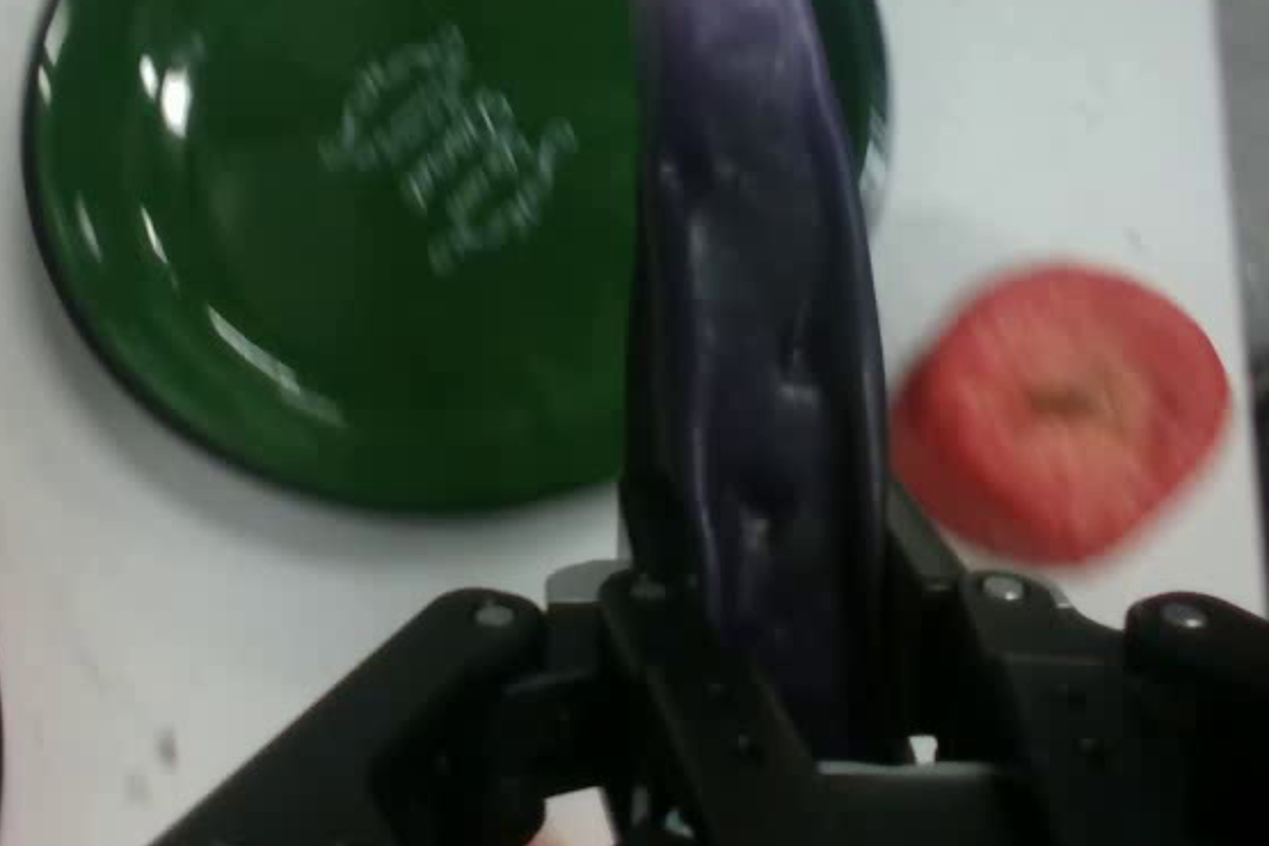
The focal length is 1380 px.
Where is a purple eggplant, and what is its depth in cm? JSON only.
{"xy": [753, 472], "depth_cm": 15.4}
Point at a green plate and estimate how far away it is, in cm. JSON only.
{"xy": [332, 115], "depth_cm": 38.8}
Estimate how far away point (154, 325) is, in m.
0.354
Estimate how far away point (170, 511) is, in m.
0.365
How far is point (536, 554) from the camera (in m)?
0.360
